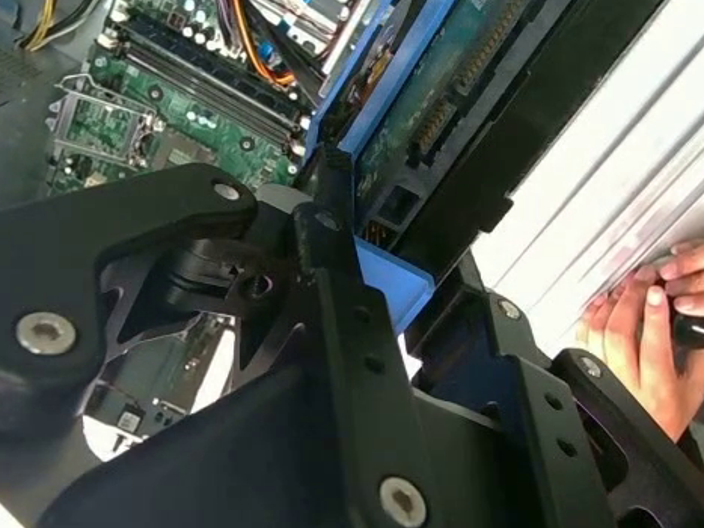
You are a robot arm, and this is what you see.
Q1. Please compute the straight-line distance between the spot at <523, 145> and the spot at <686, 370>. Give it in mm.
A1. 455 millimetres.

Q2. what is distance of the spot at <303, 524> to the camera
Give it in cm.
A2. 6.7 centimetres.

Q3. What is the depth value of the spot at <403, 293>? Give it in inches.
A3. 5.0 inches.

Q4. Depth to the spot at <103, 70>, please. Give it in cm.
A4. 42.4 centimetres.

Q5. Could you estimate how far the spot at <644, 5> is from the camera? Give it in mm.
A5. 98 millimetres.

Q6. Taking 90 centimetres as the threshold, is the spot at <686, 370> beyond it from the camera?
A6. No.

